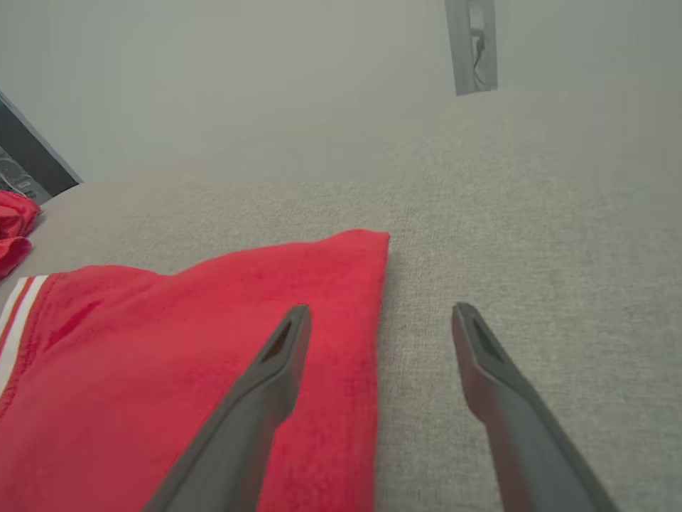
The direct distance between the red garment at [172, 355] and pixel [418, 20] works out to 603 mm.
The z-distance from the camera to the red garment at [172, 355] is 162 mm.
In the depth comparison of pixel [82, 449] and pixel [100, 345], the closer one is pixel [82, 449].
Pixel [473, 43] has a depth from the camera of 567 mm.
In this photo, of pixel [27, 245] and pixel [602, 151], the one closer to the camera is pixel [602, 151].
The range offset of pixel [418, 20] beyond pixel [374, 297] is 402 mm.
